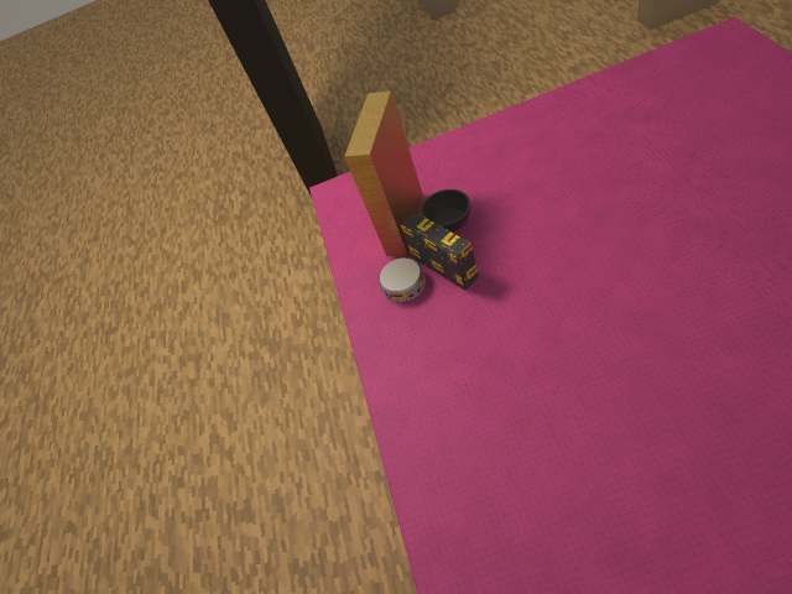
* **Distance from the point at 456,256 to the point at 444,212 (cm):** 22.8 centimeters
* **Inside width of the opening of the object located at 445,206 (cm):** 9.1 centimeters
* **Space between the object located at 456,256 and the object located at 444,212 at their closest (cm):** 2.6 centimeters
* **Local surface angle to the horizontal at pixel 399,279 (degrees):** 0 degrees
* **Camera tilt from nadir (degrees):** 39 degrees
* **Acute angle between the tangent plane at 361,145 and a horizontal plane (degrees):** 0 degrees
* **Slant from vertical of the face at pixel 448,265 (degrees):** 0 degrees
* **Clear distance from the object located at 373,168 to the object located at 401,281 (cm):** 3.0 centimeters
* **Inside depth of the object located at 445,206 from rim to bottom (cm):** 3.6 centimeters
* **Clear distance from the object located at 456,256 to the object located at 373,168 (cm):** 1.2 centimeters
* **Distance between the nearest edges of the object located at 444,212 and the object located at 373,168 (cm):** 1.9 centimeters
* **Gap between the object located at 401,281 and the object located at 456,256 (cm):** 1.5 centimeters
